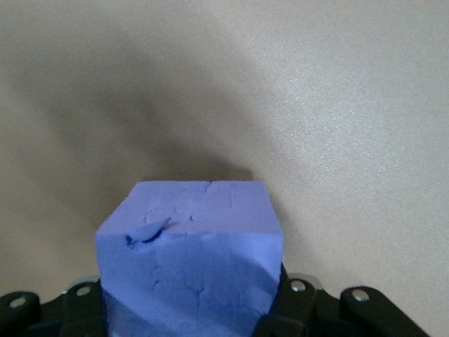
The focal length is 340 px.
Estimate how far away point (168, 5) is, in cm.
17.0
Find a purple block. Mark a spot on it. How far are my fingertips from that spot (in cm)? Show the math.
Where the fingertips would meet: at (200, 252), depth ≈ 16.4 cm
Purple block: at (190, 250), depth ≈ 10.6 cm
Forward = object depth − fingertip depth = 10.6 − 16.4 = -5.8 cm
Right of the fingertips ≈ 0.1 cm
Down from the fingertips ≈ -2.2 cm
Total distance = √(forward² + right² + down²) = √((-5.8)² + 0.1² + (-2.2)²) = 6.2 cm
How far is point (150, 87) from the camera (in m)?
0.18
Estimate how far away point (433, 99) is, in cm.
16.9
